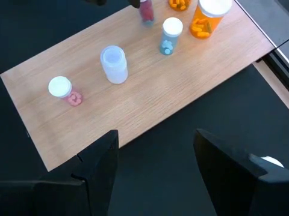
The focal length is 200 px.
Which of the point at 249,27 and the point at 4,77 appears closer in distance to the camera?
the point at 4,77

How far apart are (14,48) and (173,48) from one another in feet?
0.954

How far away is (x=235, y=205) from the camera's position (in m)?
0.069

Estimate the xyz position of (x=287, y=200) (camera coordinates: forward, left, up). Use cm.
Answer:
(4.7, -3.4, -2.2)

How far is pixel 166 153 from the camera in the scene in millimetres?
323

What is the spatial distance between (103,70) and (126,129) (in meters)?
0.098

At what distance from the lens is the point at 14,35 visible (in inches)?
14.36

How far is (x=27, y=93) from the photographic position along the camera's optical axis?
0.293m

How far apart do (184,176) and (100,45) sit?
251 millimetres

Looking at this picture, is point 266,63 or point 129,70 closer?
point 129,70

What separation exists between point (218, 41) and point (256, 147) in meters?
0.188

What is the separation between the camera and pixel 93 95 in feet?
0.969

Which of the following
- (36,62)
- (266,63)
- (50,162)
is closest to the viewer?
(50,162)

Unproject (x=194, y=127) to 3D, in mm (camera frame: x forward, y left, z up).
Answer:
(333, -85, -33)

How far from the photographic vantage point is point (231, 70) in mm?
311

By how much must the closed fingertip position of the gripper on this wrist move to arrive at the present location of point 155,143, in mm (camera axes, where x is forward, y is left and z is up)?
(217, -9, -41)

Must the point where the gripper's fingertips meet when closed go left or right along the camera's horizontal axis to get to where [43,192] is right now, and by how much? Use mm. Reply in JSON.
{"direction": "left", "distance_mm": 29}

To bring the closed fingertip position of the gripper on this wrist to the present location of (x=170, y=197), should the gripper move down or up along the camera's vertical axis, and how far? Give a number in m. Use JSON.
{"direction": "down", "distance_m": 0.122}

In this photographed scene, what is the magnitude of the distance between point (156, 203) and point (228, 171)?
0.266 m

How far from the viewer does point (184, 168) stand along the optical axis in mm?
318

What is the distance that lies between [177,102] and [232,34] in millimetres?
154

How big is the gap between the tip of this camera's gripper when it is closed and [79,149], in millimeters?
200

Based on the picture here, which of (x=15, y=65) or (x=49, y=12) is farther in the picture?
(x=49, y=12)

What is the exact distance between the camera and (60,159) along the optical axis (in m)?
0.273

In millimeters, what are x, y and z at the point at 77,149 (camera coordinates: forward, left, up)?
(277, 95, -59)

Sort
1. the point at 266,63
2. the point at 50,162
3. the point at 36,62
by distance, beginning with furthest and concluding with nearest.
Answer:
1. the point at 266,63
2. the point at 36,62
3. the point at 50,162

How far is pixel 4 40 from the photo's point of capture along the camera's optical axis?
36.0 cm
